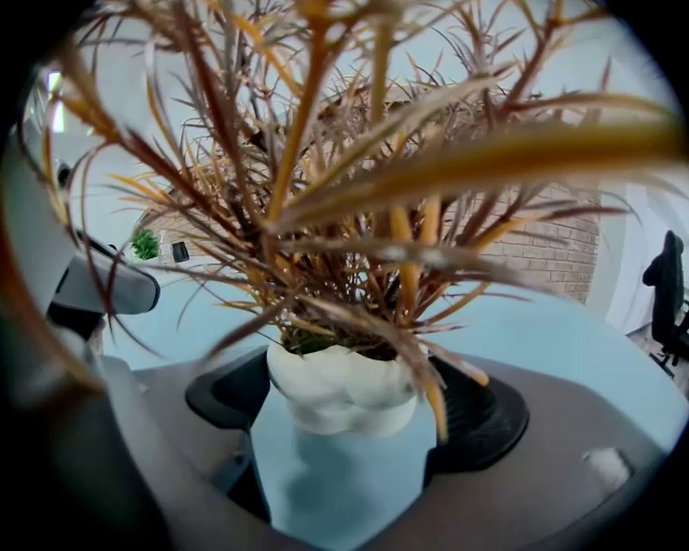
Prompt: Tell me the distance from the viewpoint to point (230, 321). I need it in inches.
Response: About 8.6 inches.

